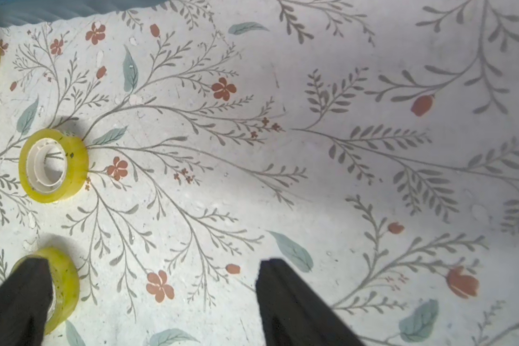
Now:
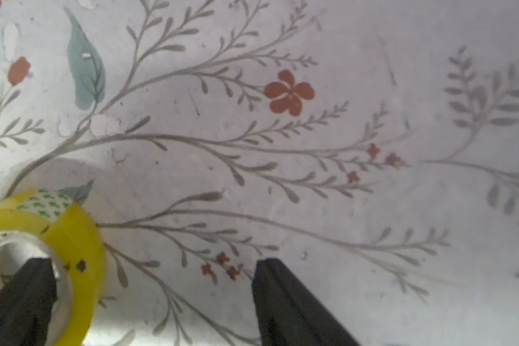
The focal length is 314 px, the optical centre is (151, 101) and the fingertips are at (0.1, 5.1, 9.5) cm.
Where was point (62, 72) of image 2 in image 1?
[119, 73]
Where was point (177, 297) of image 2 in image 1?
[161, 189]
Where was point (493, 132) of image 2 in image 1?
[332, 116]
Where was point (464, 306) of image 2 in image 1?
[314, 214]
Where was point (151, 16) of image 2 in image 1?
[161, 49]
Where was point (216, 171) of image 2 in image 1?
[185, 125]
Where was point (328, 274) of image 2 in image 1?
[238, 186]
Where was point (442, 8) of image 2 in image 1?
[305, 49]
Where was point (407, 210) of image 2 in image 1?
[283, 155]
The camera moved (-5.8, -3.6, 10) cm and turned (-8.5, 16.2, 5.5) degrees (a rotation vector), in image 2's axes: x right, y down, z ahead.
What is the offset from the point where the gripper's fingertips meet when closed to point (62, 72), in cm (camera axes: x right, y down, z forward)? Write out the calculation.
Same point in image 1: (119, 73)
Lens distortion: small
Corrected for the turn = (119, 73) rotated by (8.5, -16.2, -5.5) degrees = (17, 29)
Parallax in x = 17 - 62 = -45 px
Pixels from centre = 17 - 151 = -134 px
Depth = (focal length * move right - pixels from centre * move ahead) / parallax = (314 * (-5.8) - (-134) * 10) / (-45) = (-1821.2 - (-1340)) / (-45) = -481.2 / (-45) = 10.7 cm
Right of the camera = (x - centre x) * depth / focal length = (62 - 151) * 10.7 / 314 = -3.0 cm
Down from the camera = (y - centre y) * depth / focal length = (72 - 101) * 10.7 / 314 = -1.0 cm
Offset = (right, down, depth) - fingertips = (-3.0, -1.0, 10.7) - (0.1, 5.1, 9.5) = (-3.1, -6.1, 1.2) cm
If I closed now, would that point be between the fingertips? no
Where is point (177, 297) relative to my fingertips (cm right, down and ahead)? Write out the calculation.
Same point in image 1: (161, 189)
Lens distortion: small
Corrected for the turn = (161, 189) rotated by (8.5, -16.2, -5.5) degrees = (78, 145)
Parallax in y = 145 - 297 = -152 px
Pixels from centre = 145 - 101 = 44 px
Depth = (focal length * move down - pixels from centre * move ahead) / parallax = (314 * (-3.6) - 44 * 10) / (-152) = (-1130.4 - 440) / (-152) = -1570.4 / (-152) = 10.3 cm
Right of the camera: about 0.9 cm
Down from the camera: about 6.0 cm
Offset = (right, down, depth) - fingertips = (0.9, 6.0, 10.3) - (0.1, 5.1, 9.5) = (0.8, 0.9, 0.8) cm
If I closed now, would that point be between the fingertips? maybe
